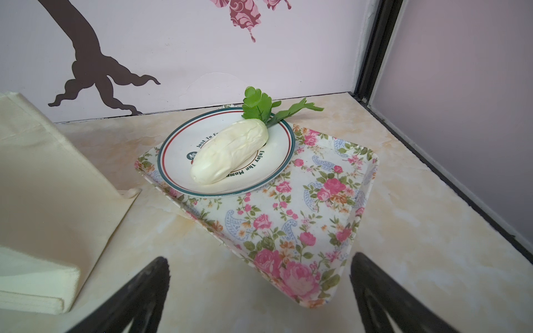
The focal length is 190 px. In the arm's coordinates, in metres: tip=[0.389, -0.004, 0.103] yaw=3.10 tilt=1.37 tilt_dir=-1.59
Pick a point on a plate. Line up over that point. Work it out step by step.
Plate: pixel (178, 173)
Going straight down, the gripper lands at: (267, 322)
Error right in the image: about -0.121 m
Error up in the image: about 0.151 m
Image right, in the arm's axes = (cos(yaw), sin(yaw)) = (cos(3.10), sin(3.10)) = (-0.999, 0.042)
Image up, in the arm's axes = (-sin(yaw), cos(yaw)) = (-0.042, -0.999)
Move = error right * image right + error up * image up = -0.121 * (-0.999, 0.042) + 0.151 * (-0.042, -0.999) = (0.115, -0.156) m
Goal = tip + move = (0.389, -0.004) + (0.115, -0.156) = (0.504, -0.160) m
Length of the move = sqrt(0.115^2 + (-0.156)^2) = 0.194 m
Already lined up (within 0.02 m)? 0.194 >= 0.02, so no
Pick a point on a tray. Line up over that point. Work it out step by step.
Tray: pixel (317, 202)
Going straight down, the gripper lands at: (267, 322)
Error right in the image: about 0.064 m
Error up in the image: about 0.108 m
Image right, in the arm's axes = (cos(yaw), sin(yaw)) = (cos(3.10), sin(3.10)) = (-0.999, 0.042)
Image up, in the arm's axes = (-sin(yaw), cos(yaw)) = (-0.042, -0.999)
Move = error right * image right + error up * image up = 0.064 * (-0.999, 0.042) + 0.108 * (-0.042, -0.999) = (-0.068, -0.105) m
Goal = tip + move = (0.389, -0.004) + (-0.068, -0.105) = (0.321, -0.109) m
Length of the move = sqrt((-0.068)^2 + (-0.105)^2) = 0.125 m
Already lined up (within 0.02 m)? 0.125 >= 0.02, so no
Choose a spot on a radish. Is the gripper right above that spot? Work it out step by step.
Radish: pixel (227, 153)
Going straight down, the gripper lands at: (267, 322)
Error right in the image: about -0.046 m
Error up in the image: about 0.146 m
Image right, in the arm's axes = (cos(yaw), sin(yaw)) = (cos(3.10), sin(3.10)) = (-0.999, 0.042)
Image up, in the arm's axes = (-sin(yaw), cos(yaw)) = (-0.042, -0.999)
Move = error right * image right + error up * image up = -0.046 * (-0.999, 0.042) + 0.146 * (-0.042, -0.999) = (0.040, -0.148) m
Goal = tip + move = (0.389, -0.004) + (0.040, -0.148) = (0.429, -0.152) m
Length of the move = sqrt(0.040^2 + (-0.148)^2) = 0.153 m
Lined up (within 0.02 m)? 0.153 >= 0.02, so no
